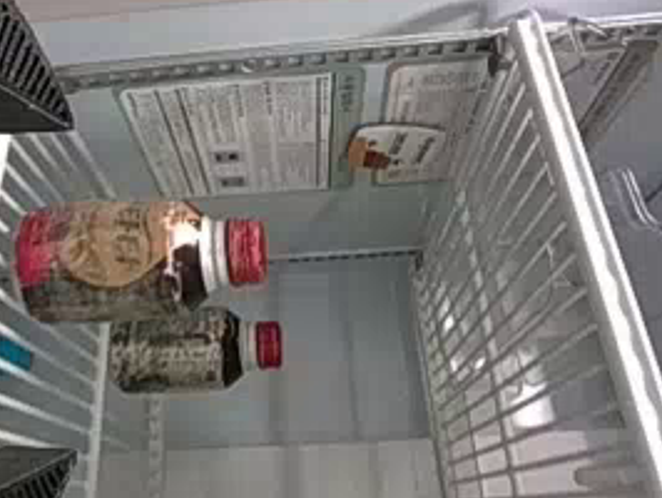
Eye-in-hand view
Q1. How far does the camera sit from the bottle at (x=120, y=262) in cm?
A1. 27.0 centimetres

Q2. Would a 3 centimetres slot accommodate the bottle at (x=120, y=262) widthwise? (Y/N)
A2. N

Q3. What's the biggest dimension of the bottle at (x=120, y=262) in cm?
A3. 12.6 centimetres

